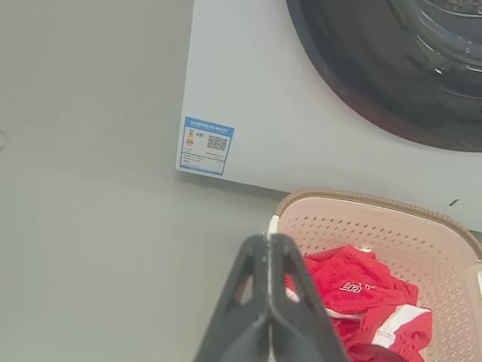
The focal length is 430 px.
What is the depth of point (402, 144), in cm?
59.5
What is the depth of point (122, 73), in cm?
80.2
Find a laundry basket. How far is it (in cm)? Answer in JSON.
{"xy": [421, 243], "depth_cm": 63.8}
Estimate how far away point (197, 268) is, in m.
0.616
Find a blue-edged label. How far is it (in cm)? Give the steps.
Position in the image: (204, 147)
Opposite edges: (182, 142), (228, 151)
Size in the image = √((228 - 182)² + (151 - 142)²) = 47 px
Real size ≈ 6.8 cm
Depth = focal length · real size / size in the image = 430 · 6.8 / 47 = 62.2 cm
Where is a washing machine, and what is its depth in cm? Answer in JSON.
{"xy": [460, 32], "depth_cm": 44.8}
